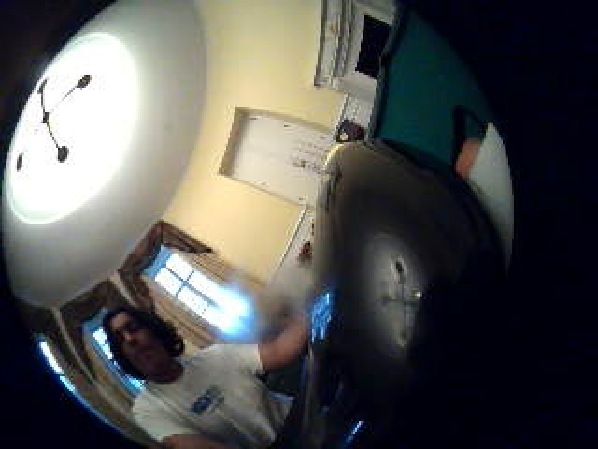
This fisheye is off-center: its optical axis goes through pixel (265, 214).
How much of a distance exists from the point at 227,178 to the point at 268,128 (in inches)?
54.11

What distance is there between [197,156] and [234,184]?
4.147 ft

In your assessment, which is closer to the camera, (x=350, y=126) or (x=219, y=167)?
(x=350, y=126)

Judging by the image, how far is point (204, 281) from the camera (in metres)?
2.79

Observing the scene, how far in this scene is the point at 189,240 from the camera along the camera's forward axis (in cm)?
257.4

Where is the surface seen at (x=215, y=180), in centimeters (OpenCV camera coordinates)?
(-105.1, -73.1, 295.1)

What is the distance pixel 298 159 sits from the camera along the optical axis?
266.6 cm

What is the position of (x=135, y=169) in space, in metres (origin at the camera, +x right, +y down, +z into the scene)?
(-2.608, -0.915, 2.189)

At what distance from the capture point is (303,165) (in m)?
2.64

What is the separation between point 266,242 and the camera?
2640 mm

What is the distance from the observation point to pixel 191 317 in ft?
6.16

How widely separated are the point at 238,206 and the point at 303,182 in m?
1.34

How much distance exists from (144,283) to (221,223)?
195.2 centimetres

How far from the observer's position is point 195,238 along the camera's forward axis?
2834mm

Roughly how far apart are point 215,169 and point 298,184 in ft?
5.72

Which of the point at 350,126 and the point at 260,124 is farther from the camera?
the point at 260,124

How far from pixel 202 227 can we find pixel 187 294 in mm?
1549

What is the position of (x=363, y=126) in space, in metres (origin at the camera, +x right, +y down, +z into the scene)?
(1.611, -1.454, 1.836)

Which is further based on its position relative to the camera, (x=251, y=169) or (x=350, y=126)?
(x=251, y=169)

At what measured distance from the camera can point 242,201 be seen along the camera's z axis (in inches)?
110.33

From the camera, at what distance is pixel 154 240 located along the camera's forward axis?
2.47 m
